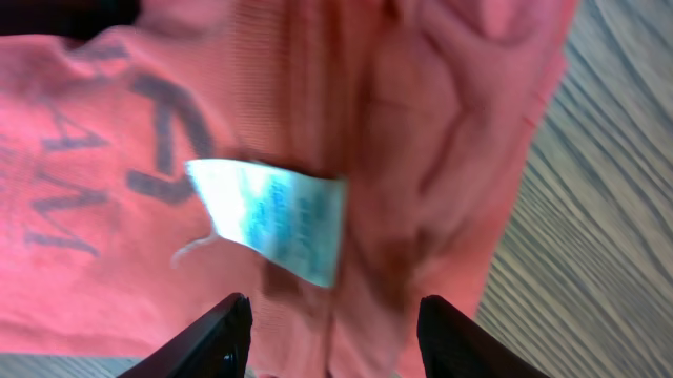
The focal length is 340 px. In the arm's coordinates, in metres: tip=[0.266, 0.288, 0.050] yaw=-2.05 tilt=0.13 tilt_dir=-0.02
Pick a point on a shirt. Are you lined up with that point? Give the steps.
Shirt: pixel (421, 138)
Spot straight below the gripper: (340, 239)
Offset right in the picture ~ 0.029 m
Offset up in the picture ~ 0.041 m
Picture right, in the arm's axes = (cos(yaw), sin(yaw)) = (cos(-2.05), sin(-2.05)) = (-0.461, -0.887)
Picture up, in the arm's axes = (-sin(yaw), cos(yaw)) = (0.887, -0.461)
Move = offset right * picture right + offset up * picture up = 0.029 * (-0.461, -0.887) + 0.041 * (0.887, -0.461) = (0.023, -0.045) m
New position = tip + move = (0.266, 0.288) + (0.023, -0.045) = (0.289, 0.243) m
Distance to move = sqrt(0.023**2 + (-0.045)**2) = 0.051 m
Lined up (within 0.02 m)? 0.051 >= 0.02, so no
